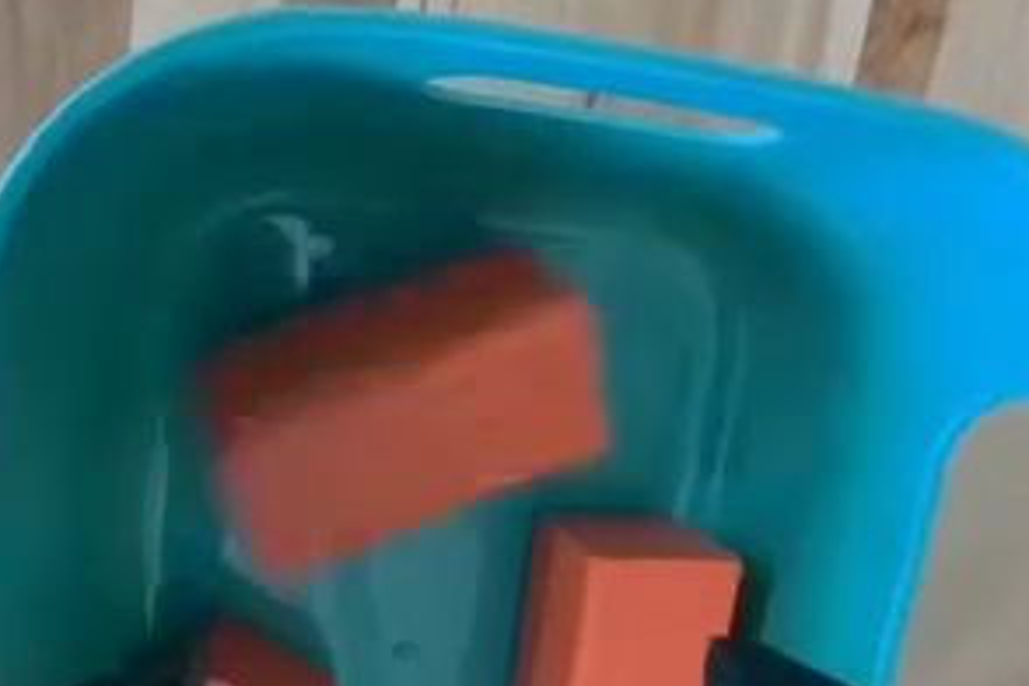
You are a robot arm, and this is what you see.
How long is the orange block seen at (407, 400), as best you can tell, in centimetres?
6.2

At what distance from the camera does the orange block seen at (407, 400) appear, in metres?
0.172

